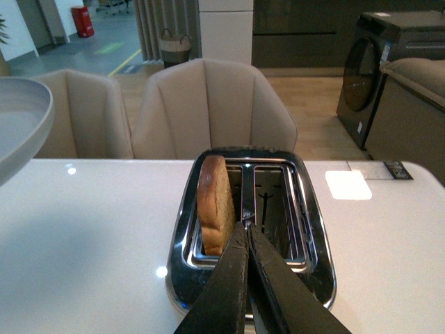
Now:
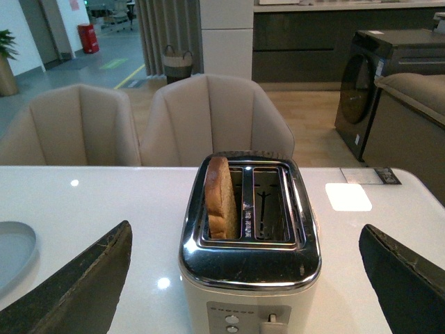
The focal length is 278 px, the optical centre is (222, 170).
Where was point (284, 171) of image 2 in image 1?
[290, 171]
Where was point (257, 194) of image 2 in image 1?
[258, 195]
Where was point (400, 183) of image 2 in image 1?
[411, 178]
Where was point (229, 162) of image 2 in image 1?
[227, 160]
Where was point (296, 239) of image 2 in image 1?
[305, 256]
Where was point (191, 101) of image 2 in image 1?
[187, 88]
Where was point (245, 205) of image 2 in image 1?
[245, 212]
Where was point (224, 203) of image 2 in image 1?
[220, 212]
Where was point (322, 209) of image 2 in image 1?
[328, 206]
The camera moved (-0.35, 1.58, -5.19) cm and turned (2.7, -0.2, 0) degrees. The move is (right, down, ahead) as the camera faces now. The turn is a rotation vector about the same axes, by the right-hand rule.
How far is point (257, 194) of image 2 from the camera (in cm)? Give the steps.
Same point in image 1: (258, 195)
Lens distortion: small
Without the rotation = (258, 195) rotated by (-2.7, 0.2, 0) degrees = (259, 208)
Shift in y = 208 − 194 = 14 px
Pixels from centre = 208 − 170 = 38 px
Depth = (focal length × move down − pixels from centre × move ahead) ÷ shift = (278 × 1.58 − 38 × (-5.19)) ÷ 14 = (439.24 − (-197.22)) ÷ 14 = 636.46 ÷ 14 = 45.5 cm
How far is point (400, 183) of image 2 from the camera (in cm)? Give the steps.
Same point in image 1: (411, 178)
Lens distortion: small
Without the rotation = (411, 178) rotated by (-2.7, 0.2, 0) degrees = (413, 191)
Shift in x = 413 − 400 = 13 px
Pixels from centre = 413 − 222 = 191 px
Depth = (focal length × move right − pixels from centre × move ahead) ÷ shift = (278 × (-0.35) − 191 × (-5.19)) ÷ 13 = (-97.3 − (-991.29)) ÷ 13 = 893.99 ÷ 13 = 68.8 cm
